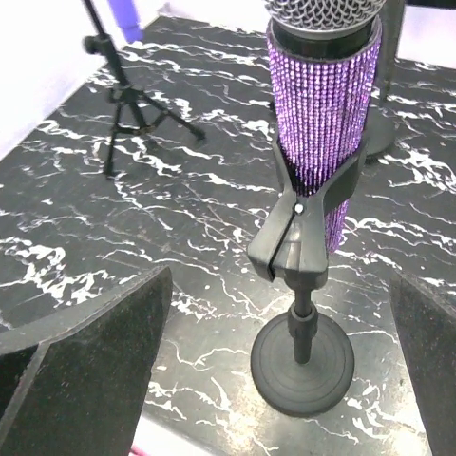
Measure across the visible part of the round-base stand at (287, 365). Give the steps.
Actual size: about 10.6 cm
Endpoints: (251, 365), (353, 365)
Size in pixels = 353 - 251 = 102 px
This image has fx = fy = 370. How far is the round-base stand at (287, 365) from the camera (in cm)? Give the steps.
Distance = focal length * actual size / size in pixels = 370 * 10.6 / 102 = 38.5 cm
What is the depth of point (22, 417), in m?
0.064
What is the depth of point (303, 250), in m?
0.161
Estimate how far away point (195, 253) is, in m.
0.477
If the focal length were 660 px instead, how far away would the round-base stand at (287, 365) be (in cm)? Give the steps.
Distance = focal length * actual size / size in pixels = 660 * 10.6 / 102 = 68.6 cm
